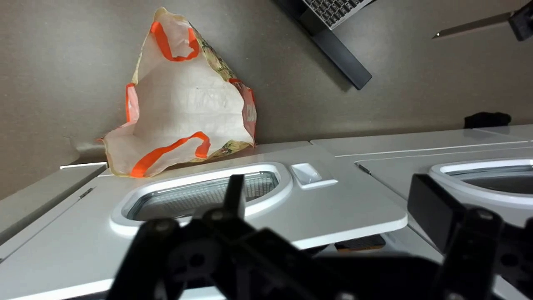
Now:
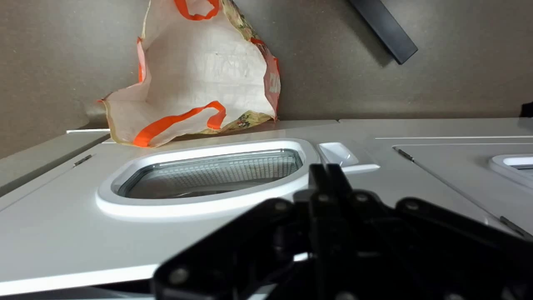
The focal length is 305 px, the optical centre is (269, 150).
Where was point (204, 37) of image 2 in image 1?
[185, 74]
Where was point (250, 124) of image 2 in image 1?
[232, 151]
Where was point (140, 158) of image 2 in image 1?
[140, 188]
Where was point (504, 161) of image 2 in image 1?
[441, 169]
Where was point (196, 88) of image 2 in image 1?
[180, 120]
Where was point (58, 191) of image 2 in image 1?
[73, 221]
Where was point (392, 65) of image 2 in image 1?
[352, 90]
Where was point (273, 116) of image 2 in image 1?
[251, 143]
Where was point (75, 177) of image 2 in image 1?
[84, 208]
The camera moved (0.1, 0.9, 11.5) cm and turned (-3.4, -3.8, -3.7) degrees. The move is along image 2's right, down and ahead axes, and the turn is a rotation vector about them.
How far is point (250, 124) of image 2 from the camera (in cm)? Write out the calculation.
Match in image 1: (232, 151)
Lens distortion: small
Without the rotation = (232, 151) rotated by (3.4, 3.8, 3.7) degrees = (253, 131)
Disparity in y = 131 - 124 = 7 px, too small to triangulate
Depth ≈ 74.1 cm
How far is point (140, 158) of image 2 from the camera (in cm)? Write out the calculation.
Match in image 1: (140, 188)
Lens distortion: small
Without the rotation = (140, 188) rotated by (3.4, 3.8, 3.7) degrees = (162, 162)
Disparity in x = 162 - 140 = 22 px
Pixels from centre = 162 - 269 = -107 px
Depth = (focal length · move right - pixels from centre · move ahead) / disparity = (305 · 0.1 - (-107) · 11.5) / 22 = (30.5 - (-1230.5)) / 22 = 1261 / 22 = 57.3 cm
